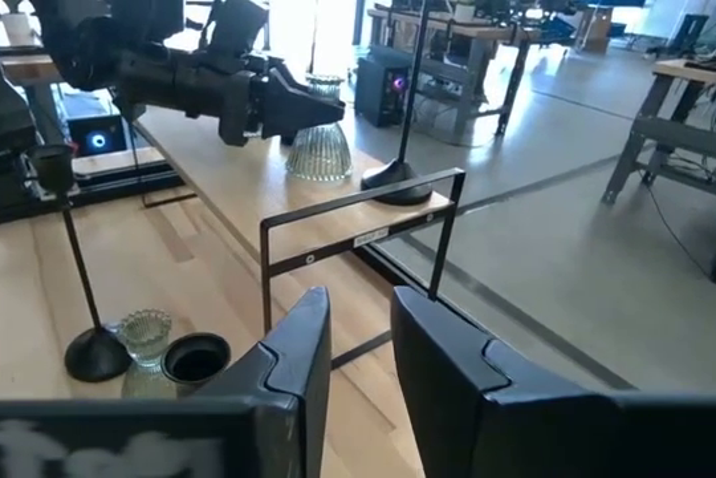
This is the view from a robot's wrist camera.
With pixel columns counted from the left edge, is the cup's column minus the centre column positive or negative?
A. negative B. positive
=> A.
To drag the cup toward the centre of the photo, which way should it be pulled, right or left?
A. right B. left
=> A.
